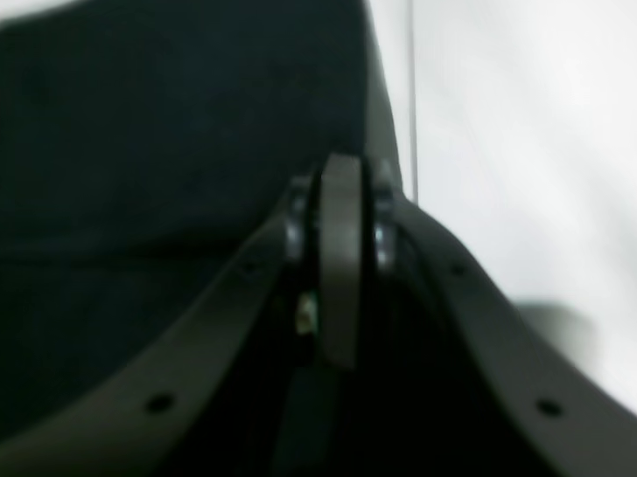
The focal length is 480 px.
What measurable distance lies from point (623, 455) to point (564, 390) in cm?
1.0

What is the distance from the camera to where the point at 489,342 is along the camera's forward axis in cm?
6.6

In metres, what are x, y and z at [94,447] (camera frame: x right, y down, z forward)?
(-0.024, 0.022, 0.053)

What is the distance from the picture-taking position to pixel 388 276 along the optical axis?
0.10 m

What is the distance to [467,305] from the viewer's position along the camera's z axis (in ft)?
0.24

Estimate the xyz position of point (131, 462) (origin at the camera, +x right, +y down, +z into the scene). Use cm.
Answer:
(-1.9, 2.3, 5.0)

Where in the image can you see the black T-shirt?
[141, 95]

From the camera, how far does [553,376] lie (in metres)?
0.06

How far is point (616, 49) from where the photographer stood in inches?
6.85

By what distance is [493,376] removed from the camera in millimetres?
61

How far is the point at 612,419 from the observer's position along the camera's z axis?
5.3 centimetres

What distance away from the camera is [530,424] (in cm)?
5.3

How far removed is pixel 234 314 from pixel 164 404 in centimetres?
1.8

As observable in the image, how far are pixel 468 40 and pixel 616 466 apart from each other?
0.18m
